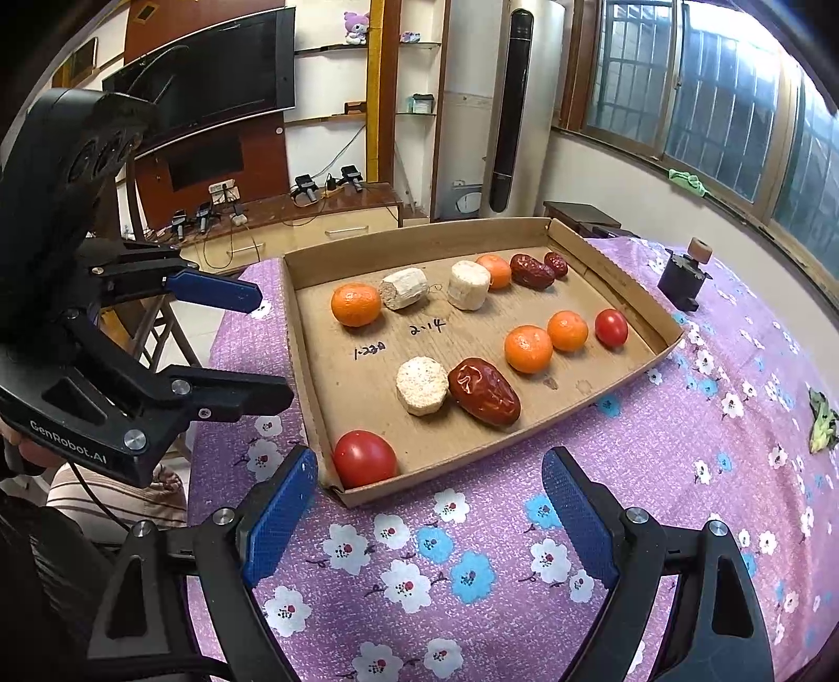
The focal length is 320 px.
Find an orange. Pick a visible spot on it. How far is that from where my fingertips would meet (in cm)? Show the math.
Where the fingertips would meet: at (430, 450), depth ≈ 12.9 cm
Orange: at (528, 349), depth ≈ 20.6 cm
Forward = object depth − fingertip depth = 20.6 − 12.9 = 7.7 cm
Right of the fingertips ≈ 6.5 cm
Down from the fingertips ≈ -4.5 cm
Total distance = √(forward² + right² + down²) = √(7.7² + 6.5² + (-4.5)²) = 11.0 cm
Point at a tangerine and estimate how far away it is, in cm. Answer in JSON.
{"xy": [566, 328], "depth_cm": 22.5}
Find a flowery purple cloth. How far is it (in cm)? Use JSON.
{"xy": [459, 576], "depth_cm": 13.3}
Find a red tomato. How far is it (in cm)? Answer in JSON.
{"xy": [610, 325], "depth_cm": 23.6}
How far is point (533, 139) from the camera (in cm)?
146.6
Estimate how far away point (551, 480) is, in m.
0.102
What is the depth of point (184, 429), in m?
0.082
